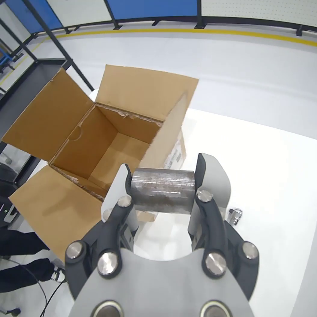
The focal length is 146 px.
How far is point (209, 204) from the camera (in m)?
0.079
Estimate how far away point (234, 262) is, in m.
0.066
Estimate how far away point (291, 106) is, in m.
1.161
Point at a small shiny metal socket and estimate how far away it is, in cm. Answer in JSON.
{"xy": [235, 216], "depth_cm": 36.8}
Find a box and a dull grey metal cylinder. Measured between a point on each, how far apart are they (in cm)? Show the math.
Box: at (70, 125), depth ≈ 41.4 cm
Dull grey metal cylinder: at (162, 192), depth ≈ 10.7 cm
Offset across the image ≈ 30.8 cm
Depth offset = 41.4 - 10.7 = 30.7 cm
Distance = sqrt(offset across the image^2 + depth offset^2) = sqrt(30.8^2 + 30.7^2) = 43.5 cm
